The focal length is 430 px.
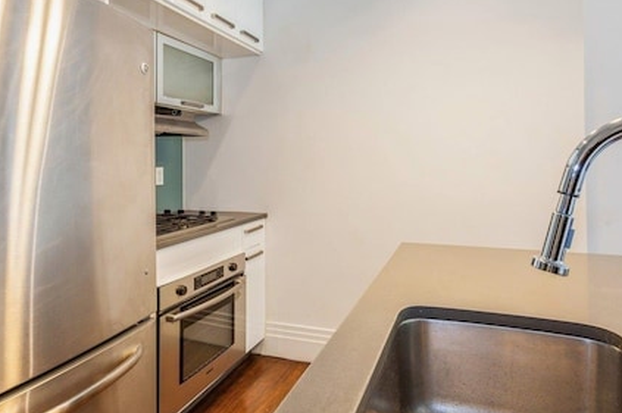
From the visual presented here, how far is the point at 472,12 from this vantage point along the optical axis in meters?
2.28

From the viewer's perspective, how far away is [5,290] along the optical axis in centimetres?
100

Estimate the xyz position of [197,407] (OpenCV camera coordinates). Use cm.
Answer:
(-56, 98, 224)

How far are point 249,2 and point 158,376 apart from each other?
2015 mm

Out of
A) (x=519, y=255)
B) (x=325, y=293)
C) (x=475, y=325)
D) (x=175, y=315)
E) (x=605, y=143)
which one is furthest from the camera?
(x=325, y=293)

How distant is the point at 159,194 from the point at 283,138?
824 mm

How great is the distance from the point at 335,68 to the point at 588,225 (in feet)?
5.30

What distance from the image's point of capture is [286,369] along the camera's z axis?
8.73ft

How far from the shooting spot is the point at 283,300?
2791 mm

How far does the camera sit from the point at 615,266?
4.59 feet

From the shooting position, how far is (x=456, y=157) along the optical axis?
93.8 inches

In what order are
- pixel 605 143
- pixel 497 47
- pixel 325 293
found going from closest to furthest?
pixel 605 143
pixel 497 47
pixel 325 293

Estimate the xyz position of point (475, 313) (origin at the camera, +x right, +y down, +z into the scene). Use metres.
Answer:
(0.35, 0.22, 0.95)

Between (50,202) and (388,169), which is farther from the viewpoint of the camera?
(388,169)

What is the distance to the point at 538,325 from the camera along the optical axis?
35.8 inches

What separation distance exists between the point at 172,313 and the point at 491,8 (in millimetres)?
2190

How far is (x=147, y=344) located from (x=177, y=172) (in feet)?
4.88

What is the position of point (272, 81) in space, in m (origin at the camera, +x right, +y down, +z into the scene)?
(-0.24, -0.79, 2.65)

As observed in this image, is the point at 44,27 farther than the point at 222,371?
No

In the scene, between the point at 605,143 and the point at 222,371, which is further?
the point at 222,371

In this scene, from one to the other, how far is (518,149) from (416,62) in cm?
72

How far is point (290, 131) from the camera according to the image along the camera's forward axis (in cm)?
265

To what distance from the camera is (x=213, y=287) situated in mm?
2166
